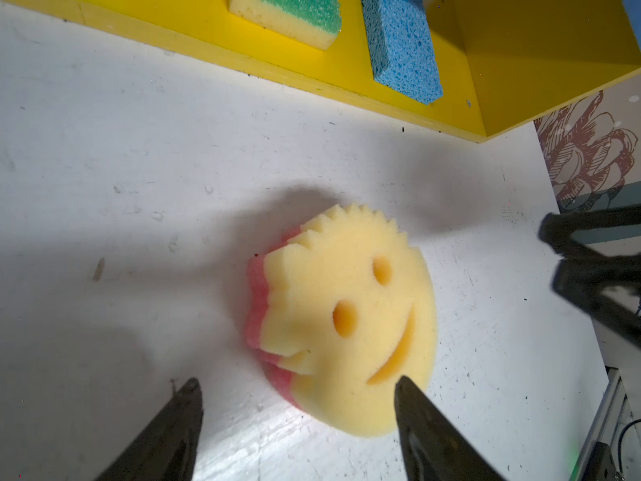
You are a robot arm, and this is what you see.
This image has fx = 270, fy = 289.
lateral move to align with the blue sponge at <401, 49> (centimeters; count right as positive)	+8
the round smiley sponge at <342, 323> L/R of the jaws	right
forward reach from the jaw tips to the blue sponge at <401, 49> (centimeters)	20
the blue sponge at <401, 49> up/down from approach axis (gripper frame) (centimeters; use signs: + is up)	+11
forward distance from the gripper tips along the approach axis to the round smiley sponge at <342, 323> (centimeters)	3
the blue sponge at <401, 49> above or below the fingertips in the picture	above
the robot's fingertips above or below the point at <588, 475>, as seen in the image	above
